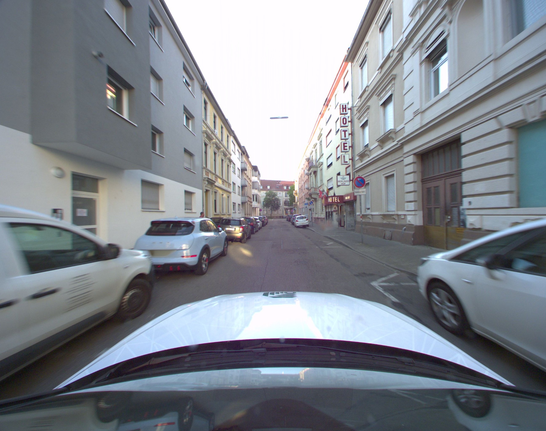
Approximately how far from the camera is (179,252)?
476cm

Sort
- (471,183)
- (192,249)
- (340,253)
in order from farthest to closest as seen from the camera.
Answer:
(340,253) → (471,183) → (192,249)

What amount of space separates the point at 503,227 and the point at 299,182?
5610 cm

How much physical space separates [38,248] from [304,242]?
35.0ft

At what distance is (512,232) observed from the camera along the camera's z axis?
2.10 m

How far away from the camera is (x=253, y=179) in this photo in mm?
46727

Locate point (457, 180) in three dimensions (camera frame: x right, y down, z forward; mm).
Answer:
(6237, -1162, 7036)

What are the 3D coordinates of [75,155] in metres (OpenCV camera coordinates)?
(-5.75, -1.66, 5.84)

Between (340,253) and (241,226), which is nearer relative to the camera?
(340,253)

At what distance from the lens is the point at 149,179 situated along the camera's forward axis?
9258 millimetres

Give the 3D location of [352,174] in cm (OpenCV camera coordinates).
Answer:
(617, -318, 1671)

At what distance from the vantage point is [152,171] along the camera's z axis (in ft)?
30.7

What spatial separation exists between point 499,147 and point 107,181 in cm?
1174

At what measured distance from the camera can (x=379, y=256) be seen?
7.27m

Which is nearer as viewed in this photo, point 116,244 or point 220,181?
point 116,244

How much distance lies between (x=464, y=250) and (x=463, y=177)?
5.46 meters

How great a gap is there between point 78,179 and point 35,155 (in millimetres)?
1347

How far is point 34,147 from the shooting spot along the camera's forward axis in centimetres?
487

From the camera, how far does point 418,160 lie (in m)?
8.80

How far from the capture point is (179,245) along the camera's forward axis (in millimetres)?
5085

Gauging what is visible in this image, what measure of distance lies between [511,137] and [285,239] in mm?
10197

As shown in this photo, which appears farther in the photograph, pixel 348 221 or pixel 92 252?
pixel 348 221

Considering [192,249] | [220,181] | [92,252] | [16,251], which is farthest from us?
[220,181]
